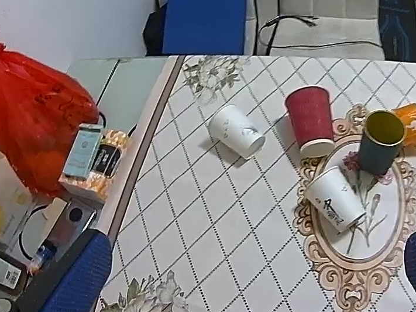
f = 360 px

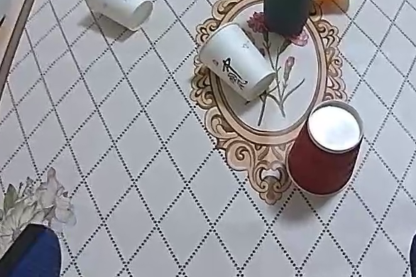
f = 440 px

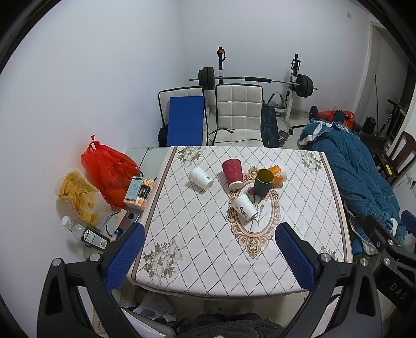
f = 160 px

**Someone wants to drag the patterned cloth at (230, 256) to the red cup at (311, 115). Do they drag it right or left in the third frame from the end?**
right

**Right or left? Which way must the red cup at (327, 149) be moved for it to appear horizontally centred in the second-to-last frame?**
left

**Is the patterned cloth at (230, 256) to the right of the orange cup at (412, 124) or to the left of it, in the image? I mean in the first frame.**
left

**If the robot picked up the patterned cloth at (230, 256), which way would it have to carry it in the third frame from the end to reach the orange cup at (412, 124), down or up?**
up

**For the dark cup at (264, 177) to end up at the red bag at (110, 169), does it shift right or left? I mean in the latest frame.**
left

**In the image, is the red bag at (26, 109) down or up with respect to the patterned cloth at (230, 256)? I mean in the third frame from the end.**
up

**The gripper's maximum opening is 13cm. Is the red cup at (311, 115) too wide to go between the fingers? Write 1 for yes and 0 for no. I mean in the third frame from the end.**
0

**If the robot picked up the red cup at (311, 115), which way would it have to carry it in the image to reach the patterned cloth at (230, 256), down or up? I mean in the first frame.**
down

